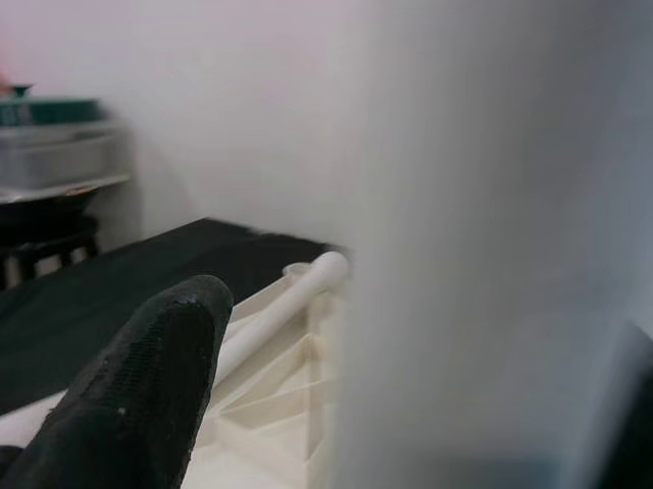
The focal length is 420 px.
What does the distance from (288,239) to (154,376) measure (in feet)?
2.563

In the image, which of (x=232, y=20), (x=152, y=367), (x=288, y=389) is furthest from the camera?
(x=232, y=20)

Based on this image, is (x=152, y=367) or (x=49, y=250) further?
(x=49, y=250)

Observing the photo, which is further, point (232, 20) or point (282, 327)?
point (232, 20)

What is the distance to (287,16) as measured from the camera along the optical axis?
2.524 ft

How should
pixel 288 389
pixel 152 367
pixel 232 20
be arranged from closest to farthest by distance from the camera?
pixel 152 367 → pixel 288 389 → pixel 232 20

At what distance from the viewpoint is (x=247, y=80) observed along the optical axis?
82.8 cm

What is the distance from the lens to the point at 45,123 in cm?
84.5

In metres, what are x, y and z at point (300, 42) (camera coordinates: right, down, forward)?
(-0.054, -0.376, 0.777)

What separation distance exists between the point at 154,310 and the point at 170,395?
0.017 metres

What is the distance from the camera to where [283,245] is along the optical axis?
32.05 inches

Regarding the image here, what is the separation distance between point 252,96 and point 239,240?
0.956ft

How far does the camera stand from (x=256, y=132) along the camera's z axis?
33.85 inches

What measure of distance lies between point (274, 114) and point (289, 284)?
0.410 meters

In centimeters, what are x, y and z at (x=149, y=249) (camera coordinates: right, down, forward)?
(-34.4, 1.1, 79.7)

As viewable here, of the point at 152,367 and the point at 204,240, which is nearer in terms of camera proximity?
the point at 152,367

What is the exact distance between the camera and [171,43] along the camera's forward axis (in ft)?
2.773

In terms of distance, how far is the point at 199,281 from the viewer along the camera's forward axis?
0.094 metres

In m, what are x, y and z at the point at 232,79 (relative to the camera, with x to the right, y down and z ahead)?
(-0.195, -0.328, 0.836)

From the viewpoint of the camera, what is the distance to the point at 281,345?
0.504 metres

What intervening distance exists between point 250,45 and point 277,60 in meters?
0.060

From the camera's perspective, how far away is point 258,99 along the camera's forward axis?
2.737 feet

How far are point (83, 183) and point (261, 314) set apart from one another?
0.648 m
